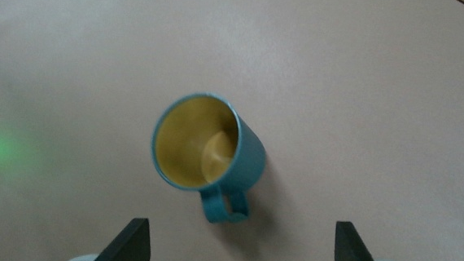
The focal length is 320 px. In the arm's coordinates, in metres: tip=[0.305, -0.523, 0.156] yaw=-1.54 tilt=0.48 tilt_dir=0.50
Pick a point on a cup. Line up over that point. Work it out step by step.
Cup: at (207, 147)
Going straight down, the gripper lands at: (291, 232)
Gap right in the picture ≈ -0.092 m
Gap up in the picture ≈ 0.093 m
Picture right, in the arm's axes = (cos(yaw), sin(yaw)) = (cos(-1.54), sin(-1.54)) = (0.031, -1.000)
Picture up, in the arm's axes = (-sin(yaw), cos(yaw)) = (1.000, 0.031)
Move = gap right × picture right + gap up × picture up = -0.092 × (0.031, -1.000) + 0.093 × (1.000, 0.031) = (0.090, 0.095) m
Goal = tip + move = (0.305, -0.523) + (0.090, 0.095) = (0.395, -0.428) m
Distance to move = √(0.090² + 0.095²) = 0.131 m
Lined up already (within 0.02 m)? 0.131 ≥ 0.02, so no
